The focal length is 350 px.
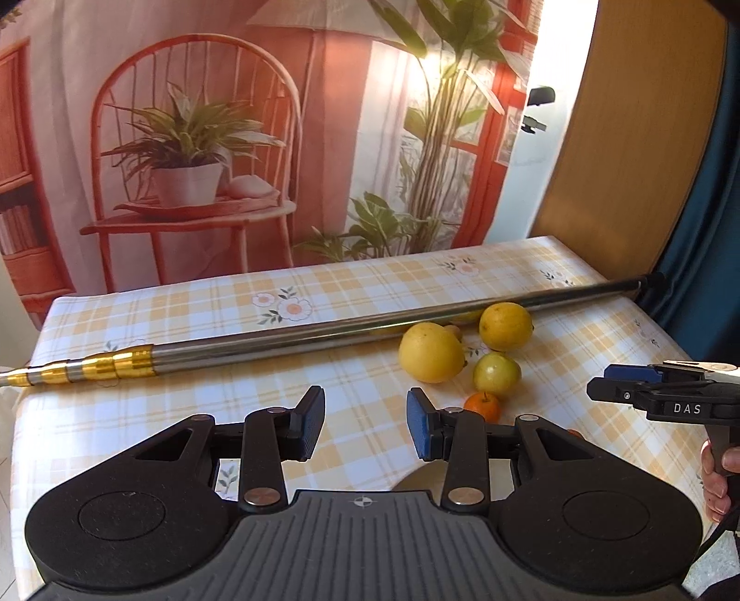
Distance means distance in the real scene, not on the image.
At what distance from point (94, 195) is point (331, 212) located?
20.16 inches

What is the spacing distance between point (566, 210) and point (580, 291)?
0.284 m

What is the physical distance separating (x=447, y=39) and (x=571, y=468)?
73.2cm

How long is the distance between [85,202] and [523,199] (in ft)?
4.287

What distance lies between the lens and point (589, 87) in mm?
473

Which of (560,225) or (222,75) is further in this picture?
(560,225)

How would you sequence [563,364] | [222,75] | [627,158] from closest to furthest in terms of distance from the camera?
[563,364] → [222,75] → [627,158]

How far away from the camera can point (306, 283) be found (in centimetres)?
42.8

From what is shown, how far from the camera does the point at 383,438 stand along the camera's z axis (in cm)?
27.8

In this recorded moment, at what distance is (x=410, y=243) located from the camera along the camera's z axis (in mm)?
814

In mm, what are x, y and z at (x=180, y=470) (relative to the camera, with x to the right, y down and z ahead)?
(-41, 35, 63)

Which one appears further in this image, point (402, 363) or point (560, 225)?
point (560, 225)

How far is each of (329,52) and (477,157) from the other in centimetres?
40.4

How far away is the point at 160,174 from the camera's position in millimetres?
536

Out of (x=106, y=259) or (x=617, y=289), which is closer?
(x=617, y=289)

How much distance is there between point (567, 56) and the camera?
62.5 cm

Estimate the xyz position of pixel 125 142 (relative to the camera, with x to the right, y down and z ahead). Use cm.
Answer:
(-43.3, -31.0, 46.4)

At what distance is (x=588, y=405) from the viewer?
325mm

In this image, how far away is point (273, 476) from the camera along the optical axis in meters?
0.067

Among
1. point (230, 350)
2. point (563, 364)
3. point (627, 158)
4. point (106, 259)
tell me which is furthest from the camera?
point (106, 259)

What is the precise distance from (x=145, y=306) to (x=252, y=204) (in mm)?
361

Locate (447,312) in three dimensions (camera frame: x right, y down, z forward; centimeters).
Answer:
(9.2, 0.0, 37.5)

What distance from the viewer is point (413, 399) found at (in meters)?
0.130
